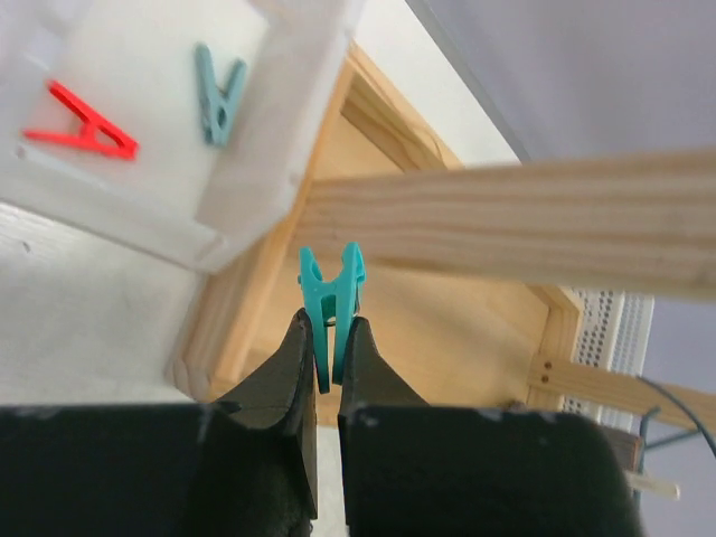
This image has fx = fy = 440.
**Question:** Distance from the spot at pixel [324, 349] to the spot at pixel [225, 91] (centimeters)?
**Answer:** 21.3

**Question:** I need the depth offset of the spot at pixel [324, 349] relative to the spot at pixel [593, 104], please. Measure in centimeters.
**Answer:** -37.6

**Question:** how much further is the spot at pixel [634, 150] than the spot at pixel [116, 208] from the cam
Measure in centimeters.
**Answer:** 34.4

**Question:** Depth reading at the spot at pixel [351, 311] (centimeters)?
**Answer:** 14.2

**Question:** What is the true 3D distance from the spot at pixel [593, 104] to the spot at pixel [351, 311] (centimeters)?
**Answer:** 48.5

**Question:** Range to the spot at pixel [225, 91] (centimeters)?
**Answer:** 26.7

